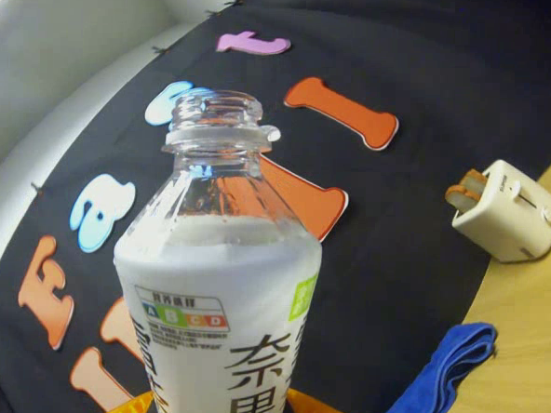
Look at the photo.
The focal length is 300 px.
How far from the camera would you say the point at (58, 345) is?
513 millimeters
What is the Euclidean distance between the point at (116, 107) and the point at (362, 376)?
1197 millimeters
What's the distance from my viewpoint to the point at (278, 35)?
889 millimeters
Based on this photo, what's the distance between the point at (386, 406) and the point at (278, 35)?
1192 millimeters
